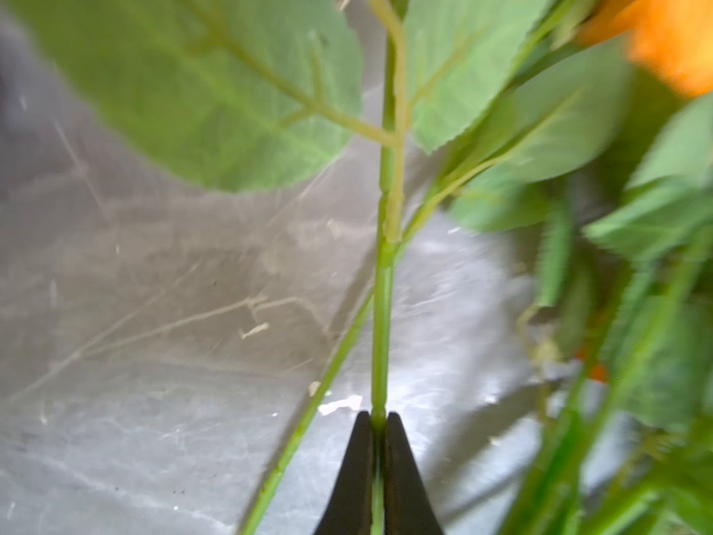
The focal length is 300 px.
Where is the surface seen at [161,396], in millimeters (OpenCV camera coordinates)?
(-88, 55, 143)

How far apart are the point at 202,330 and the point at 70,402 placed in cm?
6.6

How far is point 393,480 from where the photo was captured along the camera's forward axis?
0.063m

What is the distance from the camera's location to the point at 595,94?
0.348ft

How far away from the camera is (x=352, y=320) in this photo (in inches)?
5.49

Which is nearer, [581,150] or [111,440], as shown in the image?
[581,150]

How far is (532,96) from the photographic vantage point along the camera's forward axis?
114 mm

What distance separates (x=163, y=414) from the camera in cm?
14.3

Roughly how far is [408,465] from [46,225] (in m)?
0.179

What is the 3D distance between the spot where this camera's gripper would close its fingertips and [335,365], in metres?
0.047

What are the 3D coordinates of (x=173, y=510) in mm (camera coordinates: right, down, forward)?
(-83, 104, 144)

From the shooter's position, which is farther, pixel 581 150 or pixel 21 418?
pixel 21 418

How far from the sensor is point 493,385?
13.9 cm

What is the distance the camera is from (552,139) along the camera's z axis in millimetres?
110

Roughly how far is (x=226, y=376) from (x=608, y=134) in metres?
0.183

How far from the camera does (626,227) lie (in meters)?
0.104

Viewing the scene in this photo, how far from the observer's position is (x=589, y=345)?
122mm

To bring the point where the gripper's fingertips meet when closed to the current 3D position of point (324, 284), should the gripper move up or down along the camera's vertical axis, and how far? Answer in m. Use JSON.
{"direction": "up", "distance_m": 0.041}

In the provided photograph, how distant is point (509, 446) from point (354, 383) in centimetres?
7.8

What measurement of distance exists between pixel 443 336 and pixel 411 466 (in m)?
0.079

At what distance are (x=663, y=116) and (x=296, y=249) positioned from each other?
0.500 ft

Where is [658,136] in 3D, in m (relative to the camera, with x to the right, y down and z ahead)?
(0.115, -0.046, 0.105)

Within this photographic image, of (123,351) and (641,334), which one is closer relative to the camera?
(641,334)

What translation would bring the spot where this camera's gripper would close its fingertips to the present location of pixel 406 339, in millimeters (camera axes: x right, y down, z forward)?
(18, -17, 43)

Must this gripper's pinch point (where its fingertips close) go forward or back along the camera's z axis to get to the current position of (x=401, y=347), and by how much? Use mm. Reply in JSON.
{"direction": "forward", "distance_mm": 43}
